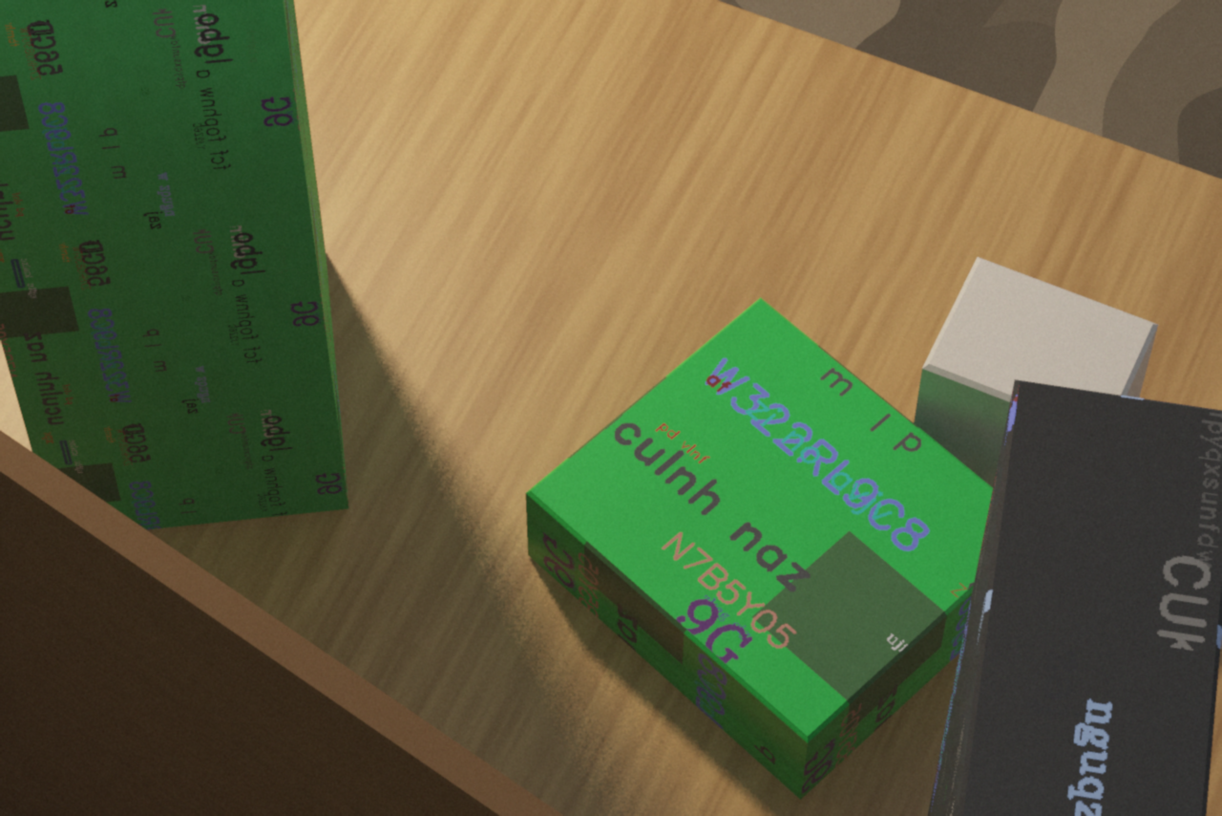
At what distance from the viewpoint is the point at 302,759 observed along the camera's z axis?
50.9cm

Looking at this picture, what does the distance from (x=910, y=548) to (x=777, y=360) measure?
0.053 m

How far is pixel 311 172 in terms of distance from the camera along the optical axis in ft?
2.157

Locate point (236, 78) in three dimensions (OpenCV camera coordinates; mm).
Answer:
(-66, -58, 566)

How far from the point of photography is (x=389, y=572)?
687 mm

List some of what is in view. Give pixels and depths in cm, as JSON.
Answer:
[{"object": "box", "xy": [770, 544], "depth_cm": 65.9}]

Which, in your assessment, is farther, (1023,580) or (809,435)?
(809,435)

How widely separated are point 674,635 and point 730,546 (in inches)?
0.87

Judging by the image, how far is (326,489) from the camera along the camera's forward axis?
2.252 ft

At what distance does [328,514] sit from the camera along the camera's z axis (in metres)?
0.694

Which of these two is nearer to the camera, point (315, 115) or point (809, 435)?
point (809, 435)

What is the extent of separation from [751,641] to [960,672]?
0.271 ft

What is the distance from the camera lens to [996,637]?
1.613 ft

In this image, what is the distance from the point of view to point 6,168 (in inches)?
22.83

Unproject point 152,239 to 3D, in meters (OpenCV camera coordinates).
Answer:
(-0.086, -0.032, 0.603)

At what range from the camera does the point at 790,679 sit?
642mm

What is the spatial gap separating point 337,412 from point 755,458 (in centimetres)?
8.8
